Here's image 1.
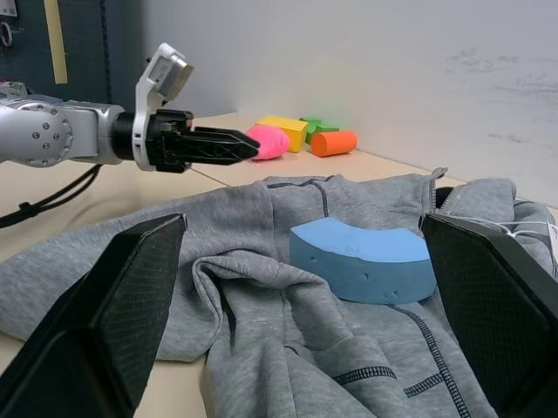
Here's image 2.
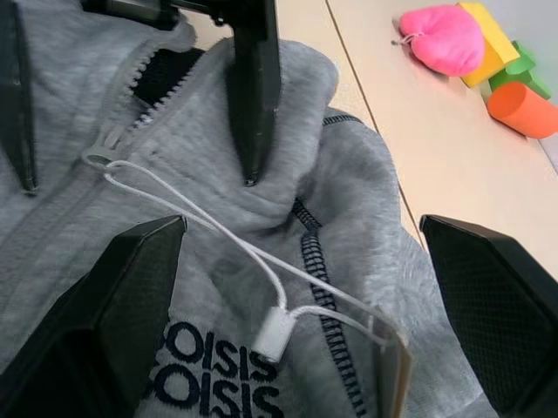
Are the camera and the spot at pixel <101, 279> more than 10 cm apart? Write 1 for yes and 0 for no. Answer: 0
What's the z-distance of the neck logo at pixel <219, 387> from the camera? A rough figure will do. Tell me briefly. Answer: Approximately 10 cm.
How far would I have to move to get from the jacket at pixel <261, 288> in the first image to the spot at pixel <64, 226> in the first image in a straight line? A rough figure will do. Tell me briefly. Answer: Looks like 23 cm.
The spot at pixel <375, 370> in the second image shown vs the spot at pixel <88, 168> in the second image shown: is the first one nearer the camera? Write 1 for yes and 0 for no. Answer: 1
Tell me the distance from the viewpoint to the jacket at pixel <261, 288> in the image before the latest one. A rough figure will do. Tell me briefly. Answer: Roughly 27 cm from the viewpoint.
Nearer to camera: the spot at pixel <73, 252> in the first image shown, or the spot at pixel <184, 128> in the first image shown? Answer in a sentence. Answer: It's the spot at pixel <73, 252> in the first image shown.
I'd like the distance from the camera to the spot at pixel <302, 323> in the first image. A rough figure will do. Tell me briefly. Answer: Somewhere near 25 cm.
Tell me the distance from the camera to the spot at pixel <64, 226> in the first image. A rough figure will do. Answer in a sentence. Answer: The spot at pixel <64, 226> in the first image sits about 36 cm away.
